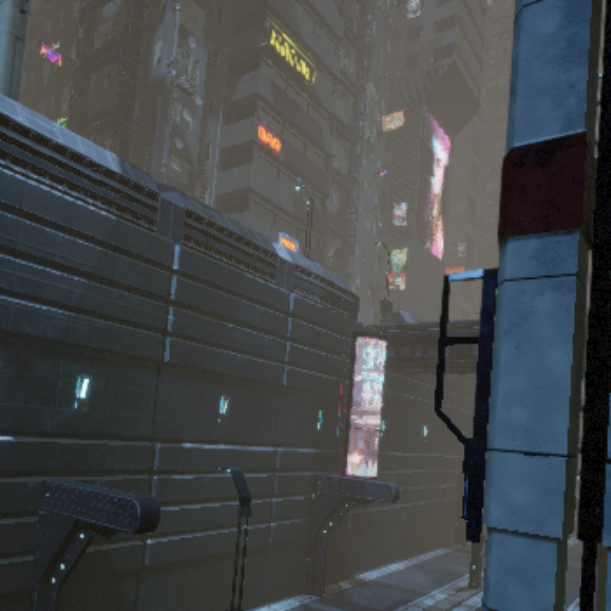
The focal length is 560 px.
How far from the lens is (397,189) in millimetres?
62111

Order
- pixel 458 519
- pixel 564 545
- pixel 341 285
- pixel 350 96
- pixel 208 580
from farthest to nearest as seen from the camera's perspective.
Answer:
pixel 350 96, pixel 458 519, pixel 341 285, pixel 208 580, pixel 564 545

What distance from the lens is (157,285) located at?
16.3 meters

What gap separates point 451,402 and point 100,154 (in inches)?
1061

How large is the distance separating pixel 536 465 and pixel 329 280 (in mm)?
19329

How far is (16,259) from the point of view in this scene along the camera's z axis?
12.9 metres

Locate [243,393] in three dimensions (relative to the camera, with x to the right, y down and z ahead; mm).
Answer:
(-2213, 3194, 19394)

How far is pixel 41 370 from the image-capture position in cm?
1325

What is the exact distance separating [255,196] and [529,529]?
3238cm

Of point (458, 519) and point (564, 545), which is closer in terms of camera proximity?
point (564, 545)

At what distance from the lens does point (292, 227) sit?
130ft

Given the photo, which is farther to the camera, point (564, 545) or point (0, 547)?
point (0, 547)

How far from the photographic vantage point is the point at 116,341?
48.9 feet

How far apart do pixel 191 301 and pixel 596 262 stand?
1260 centimetres

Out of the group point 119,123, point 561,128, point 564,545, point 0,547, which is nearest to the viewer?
point 564,545

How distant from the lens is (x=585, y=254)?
6962 millimetres

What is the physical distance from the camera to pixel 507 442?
251 inches

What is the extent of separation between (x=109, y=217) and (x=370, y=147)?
44060 millimetres

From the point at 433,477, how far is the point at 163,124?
25.5 m

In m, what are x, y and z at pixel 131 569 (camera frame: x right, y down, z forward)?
(-4.91, 7.46, 14.54)

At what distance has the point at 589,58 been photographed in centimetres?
706

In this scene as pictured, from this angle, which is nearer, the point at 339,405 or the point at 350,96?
the point at 339,405

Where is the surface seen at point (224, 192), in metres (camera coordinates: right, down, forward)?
(-5.21, -6.78, 36.71)
